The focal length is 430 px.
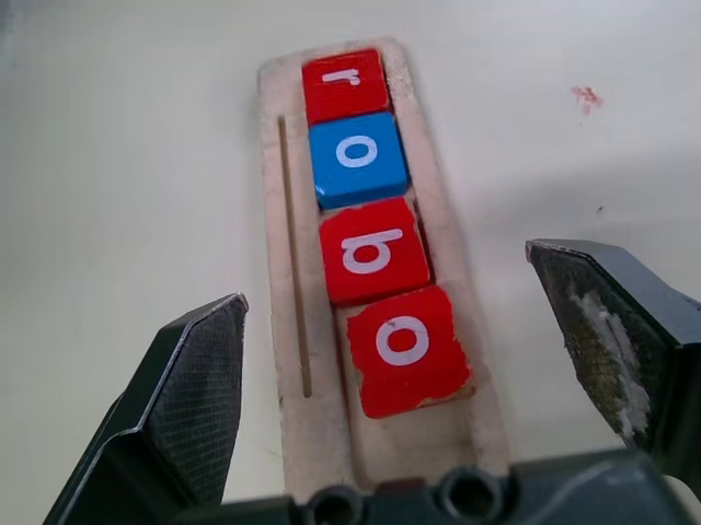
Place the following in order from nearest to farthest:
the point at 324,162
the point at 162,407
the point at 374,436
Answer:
the point at 162,407 → the point at 374,436 → the point at 324,162

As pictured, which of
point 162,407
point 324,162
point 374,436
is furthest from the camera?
point 324,162

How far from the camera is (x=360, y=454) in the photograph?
0.363ft

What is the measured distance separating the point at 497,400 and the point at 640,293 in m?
0.059

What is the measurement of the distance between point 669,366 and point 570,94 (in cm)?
12.8

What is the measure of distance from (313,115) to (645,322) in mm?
122

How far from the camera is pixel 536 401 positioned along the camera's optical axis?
114mm

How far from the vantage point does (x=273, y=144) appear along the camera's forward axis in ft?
0.508

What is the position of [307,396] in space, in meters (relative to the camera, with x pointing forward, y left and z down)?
(0.118, 0.010, 0.037)

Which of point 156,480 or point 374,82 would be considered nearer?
point 156,480

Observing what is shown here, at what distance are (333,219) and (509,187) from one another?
0.060 meters

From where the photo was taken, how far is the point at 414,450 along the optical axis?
0.361 ft

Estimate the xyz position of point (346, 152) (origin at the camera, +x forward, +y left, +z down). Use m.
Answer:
(0.144, 0.000, -0.037)

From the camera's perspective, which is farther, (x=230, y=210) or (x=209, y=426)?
(x=230, y=210)

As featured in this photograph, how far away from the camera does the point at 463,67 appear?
6.50 inches

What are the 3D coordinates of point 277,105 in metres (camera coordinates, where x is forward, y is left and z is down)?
(0.162, 0.025, -0.059)

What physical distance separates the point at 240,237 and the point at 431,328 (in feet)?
0.230

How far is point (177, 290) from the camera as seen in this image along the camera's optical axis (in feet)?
0.459

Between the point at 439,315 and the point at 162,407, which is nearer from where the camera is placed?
the point at 162,407

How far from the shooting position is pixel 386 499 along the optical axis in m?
0.046

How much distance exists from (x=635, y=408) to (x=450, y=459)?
0.053 m

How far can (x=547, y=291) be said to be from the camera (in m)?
0.094

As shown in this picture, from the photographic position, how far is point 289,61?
17.0 centimetres
